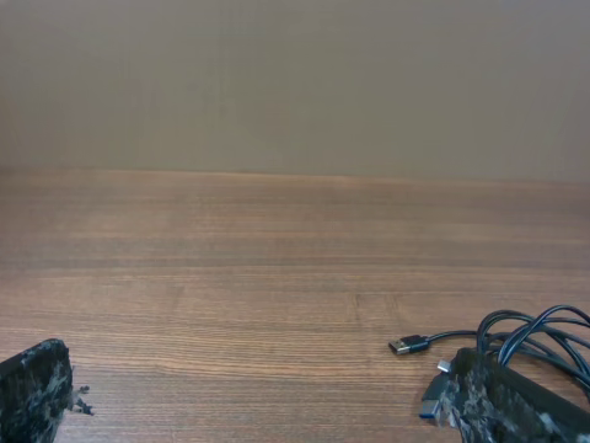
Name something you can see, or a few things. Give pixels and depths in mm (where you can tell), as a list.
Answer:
- plain beige wall (266, 74): 558 mm
- cables (554, 351)

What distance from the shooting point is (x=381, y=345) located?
331 mm

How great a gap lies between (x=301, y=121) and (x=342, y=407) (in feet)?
1.382

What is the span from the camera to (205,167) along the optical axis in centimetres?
62.8

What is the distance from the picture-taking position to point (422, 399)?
0.290 meters

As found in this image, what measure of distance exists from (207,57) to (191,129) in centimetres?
10.9

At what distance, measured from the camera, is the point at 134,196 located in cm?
54.0

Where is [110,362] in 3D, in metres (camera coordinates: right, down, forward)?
(-0.143, 0.108, 0.296)

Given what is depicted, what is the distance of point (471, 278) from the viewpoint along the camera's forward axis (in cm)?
41.7

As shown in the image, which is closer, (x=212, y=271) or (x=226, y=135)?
(x=212, y=271)

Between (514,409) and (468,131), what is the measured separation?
0.603 m

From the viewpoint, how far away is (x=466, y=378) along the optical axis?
92 millimetres

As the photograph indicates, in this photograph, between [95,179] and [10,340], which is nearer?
[10,340]

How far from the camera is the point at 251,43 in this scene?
53.8 cm

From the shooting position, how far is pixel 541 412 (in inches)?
2.71

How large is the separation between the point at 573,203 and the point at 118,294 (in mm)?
605

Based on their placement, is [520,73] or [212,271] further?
[520,73]

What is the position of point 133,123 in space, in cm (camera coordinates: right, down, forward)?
(-24.6, -14.8, 58.8)
